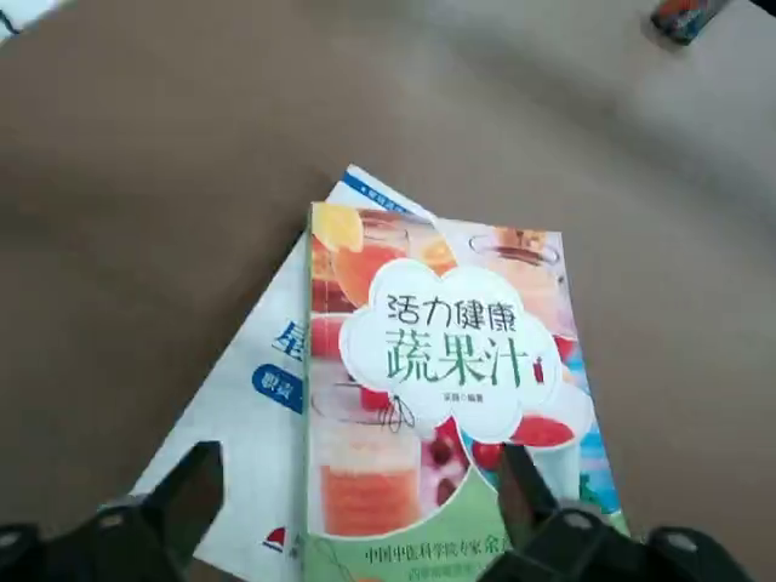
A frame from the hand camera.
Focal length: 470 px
the book located at (x=445, y=358) left/right of gripper ... Right
the book located at (x=445, y=358) offset from the jaw tips along pointing direction ... 0.122 m
